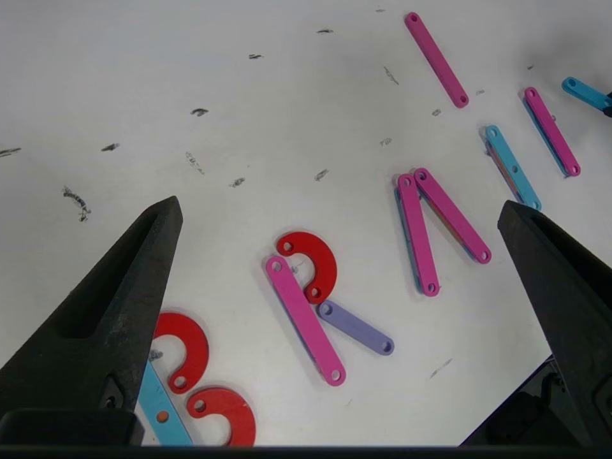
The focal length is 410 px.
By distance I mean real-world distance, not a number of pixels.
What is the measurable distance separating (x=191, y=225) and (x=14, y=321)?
151mm

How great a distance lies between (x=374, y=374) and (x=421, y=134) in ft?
0.876

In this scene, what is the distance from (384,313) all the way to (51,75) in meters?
0.376

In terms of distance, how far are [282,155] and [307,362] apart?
0.653 feet

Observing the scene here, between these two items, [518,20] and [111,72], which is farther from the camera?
[518,20]

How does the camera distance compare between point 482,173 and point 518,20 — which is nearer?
point 482,173

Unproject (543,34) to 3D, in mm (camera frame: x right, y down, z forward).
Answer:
(334, -274, 569)

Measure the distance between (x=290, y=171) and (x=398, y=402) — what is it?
0.251 metres

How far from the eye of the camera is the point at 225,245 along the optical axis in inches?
14.71

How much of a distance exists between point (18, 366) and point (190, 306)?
0.958 ft

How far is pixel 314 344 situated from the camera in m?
0.372

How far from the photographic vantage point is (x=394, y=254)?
0.429 metres

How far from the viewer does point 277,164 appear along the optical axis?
40.5cm

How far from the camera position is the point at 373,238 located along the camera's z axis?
0.424m

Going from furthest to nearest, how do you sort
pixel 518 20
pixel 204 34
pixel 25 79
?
1. pixel 518 20
2. pixel 204 34
3. pixel 25 79

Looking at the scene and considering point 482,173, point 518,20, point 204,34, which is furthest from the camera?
point 518,20

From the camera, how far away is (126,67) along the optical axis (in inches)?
14.84

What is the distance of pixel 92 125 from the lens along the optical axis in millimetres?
357

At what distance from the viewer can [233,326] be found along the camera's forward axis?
363 millimetres

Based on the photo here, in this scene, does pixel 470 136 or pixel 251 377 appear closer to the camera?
pixel 251 377

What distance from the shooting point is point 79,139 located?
0.352 meters

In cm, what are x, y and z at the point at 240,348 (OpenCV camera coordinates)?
(-5.8, 10.4, 36.2)

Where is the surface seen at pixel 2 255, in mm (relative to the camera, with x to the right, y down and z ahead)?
(-236, 20, 317)
